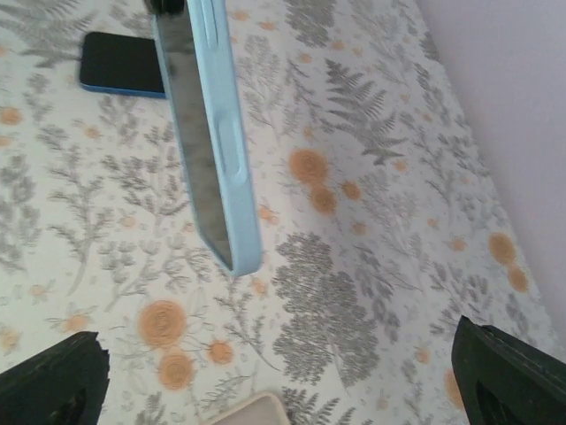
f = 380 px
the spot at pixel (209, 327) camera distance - 0.333 m
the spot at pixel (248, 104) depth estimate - 0.428 m
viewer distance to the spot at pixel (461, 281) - 0.433 m
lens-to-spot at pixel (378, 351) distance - 0.373 m
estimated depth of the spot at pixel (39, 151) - 0.340 m
